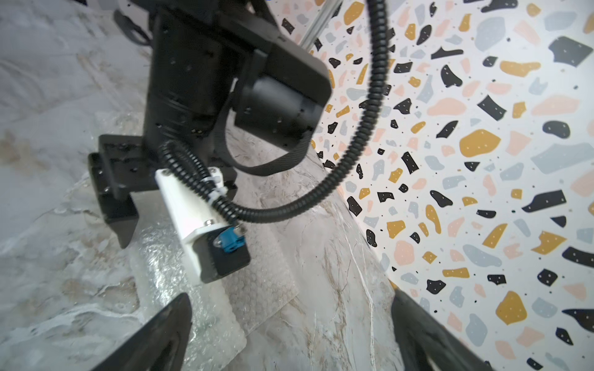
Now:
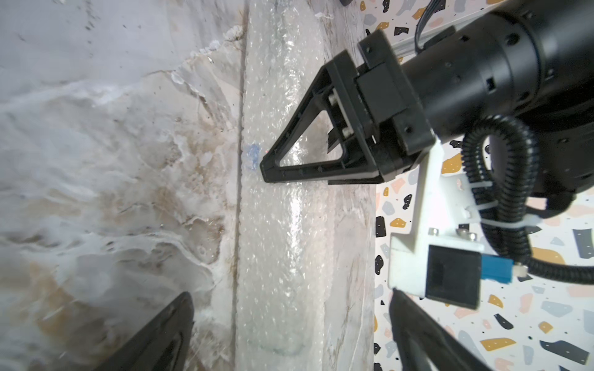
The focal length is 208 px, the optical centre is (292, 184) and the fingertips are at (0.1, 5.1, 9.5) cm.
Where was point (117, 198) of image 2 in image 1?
[31, 300]
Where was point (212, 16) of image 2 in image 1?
[78, 160]
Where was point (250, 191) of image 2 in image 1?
[146, 250]
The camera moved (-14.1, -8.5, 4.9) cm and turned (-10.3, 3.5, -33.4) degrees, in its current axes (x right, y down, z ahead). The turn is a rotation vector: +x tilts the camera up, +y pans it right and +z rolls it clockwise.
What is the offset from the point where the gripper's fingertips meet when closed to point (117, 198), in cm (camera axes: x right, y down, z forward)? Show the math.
Same point in image 1: (31, 300)
Lens distortion: small
Corrected for the turn = (31, 300) rotated by (10.3, -3.5, 33.4) degrees = (-12, 93)
Disparity in x = -12 - 117 = -129 px
Pixels from centre = -12 - 292 = -304 px
Depth = (focal length × move right - pixels from centre × move ahead) / disparity = (208 × (-14.1) - (-304) × 4.9) / (-129) = (-2932.8 - (-1489.6)) / (-129) = -1443.2 / (-129) = 11.2 cm
Right of the camera = (x - centre x) × depth / focal length = (117 - 292) × 11.2 / 208 = -9.4 cm
Down from the camera = (y - centre y) × depth / focal length = (198 - 184) × 11.2 / 208 = 0.8 cm
From the fingertips = (right, down, depth) - fingertips = (-9.4, 0.8, 11.2) - (0.1, 5.1, 9.5) = (-9.5, -4.3, 1.7) cm
Between the fingers? no
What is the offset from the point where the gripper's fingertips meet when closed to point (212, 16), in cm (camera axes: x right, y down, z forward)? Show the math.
Same point in image 1: (78, 160)
Lens distortion: small
Corrected for the turn = (78, 160) rotated by (10.3, -3.5, 33.4) degrees = (97, -20)
Disparity in x = 97 - 212 = -115 px
Pixels from centre = 97 - 292 = -195 px
Depth = (focal length × move right - pixels from centre × move ahead) / disparity = (208 × (-14.1) - (-195) × 4.9) / (-115) = (-2932.8 - (-955.5)) / (-115) = -1977.3 / (-115) = 17.2 cm
Right of the camera ≈ -6.6 cm
Down from the camera ≈ -13.0 cm
From the fingertips = (right, down, depth) - fingertips = (-6.6, -13.0, 17.2) - (0.1, 5.1, 9.5) = (-6.7, -18.1, 7.7) cm
Between the fingers? no
